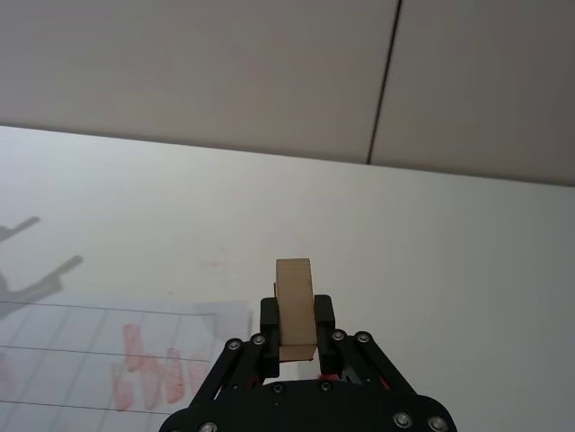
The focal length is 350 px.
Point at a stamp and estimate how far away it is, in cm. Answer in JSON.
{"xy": [294, 305], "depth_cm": 16.3}
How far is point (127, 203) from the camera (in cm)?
39.5
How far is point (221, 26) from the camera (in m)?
0.402
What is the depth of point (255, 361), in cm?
13.5
